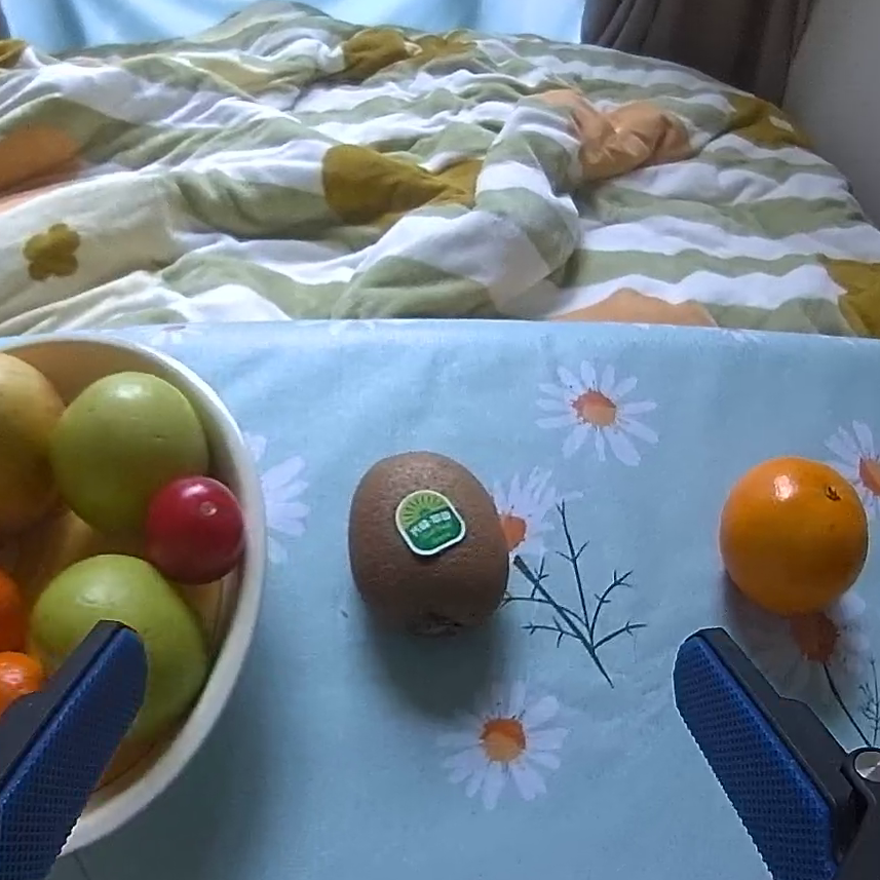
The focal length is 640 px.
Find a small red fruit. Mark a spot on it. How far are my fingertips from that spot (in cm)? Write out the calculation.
Where the fingertips would meet: at (412, 612), depth ≈ 13.1 cm
Small red fruit: at (192, 522), depth ≈ 16.4 cm
Ahead = object depth − fingertip depth = 16.4 − 13.1 = 3.3 cm
Right of the fingertips ≈ -6.0 cm
Down from the fingertips ≈ -1.5 cm
Total distance = √(ahead² + right² + down²) = √(3.3² + (-6.0)² + (-1.5)²) = 7.0 cm
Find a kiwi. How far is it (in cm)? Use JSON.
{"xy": [444, 591], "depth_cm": 17.9}
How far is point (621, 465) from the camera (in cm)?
24.2
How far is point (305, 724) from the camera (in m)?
0.182
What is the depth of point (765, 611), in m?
0.205
